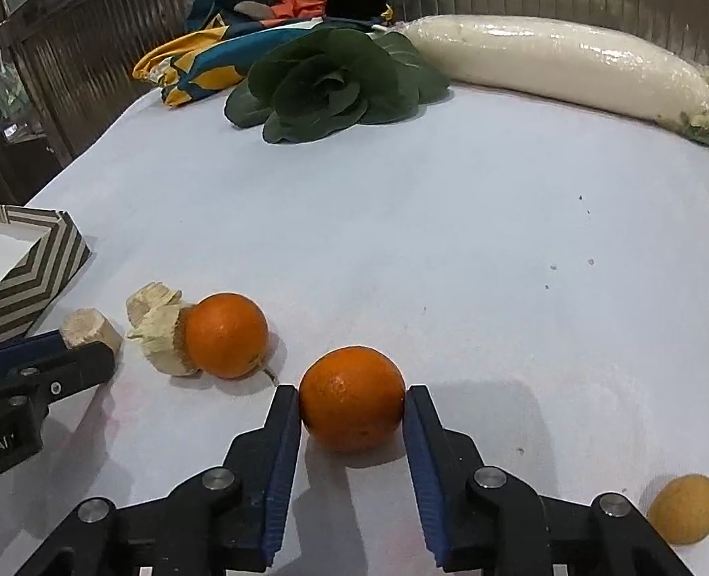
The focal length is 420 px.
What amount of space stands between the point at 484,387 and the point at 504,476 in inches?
2.64

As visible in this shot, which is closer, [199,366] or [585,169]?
[199,366]

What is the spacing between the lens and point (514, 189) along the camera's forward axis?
0.705 feet

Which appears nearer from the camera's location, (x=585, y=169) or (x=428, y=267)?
(x=428, y=267)

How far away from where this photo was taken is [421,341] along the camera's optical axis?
6.26 inches

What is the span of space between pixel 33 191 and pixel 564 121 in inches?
80.11

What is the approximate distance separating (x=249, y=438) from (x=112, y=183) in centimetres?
30.9

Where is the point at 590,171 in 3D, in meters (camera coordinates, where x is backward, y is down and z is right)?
(-0.219, -0.072, 0.144)

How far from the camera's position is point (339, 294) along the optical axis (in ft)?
0.59

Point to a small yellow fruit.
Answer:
[684, 508]

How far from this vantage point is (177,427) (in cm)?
14.6

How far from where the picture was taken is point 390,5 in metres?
0.41

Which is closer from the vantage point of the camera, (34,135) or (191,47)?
(191,47)

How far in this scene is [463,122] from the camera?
0.28m

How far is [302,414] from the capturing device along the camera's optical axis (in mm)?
120

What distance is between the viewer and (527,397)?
0.14 m

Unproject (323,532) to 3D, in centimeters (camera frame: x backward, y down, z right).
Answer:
(-11.4, 7.6, -0.9)

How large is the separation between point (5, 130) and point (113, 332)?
1.98 m
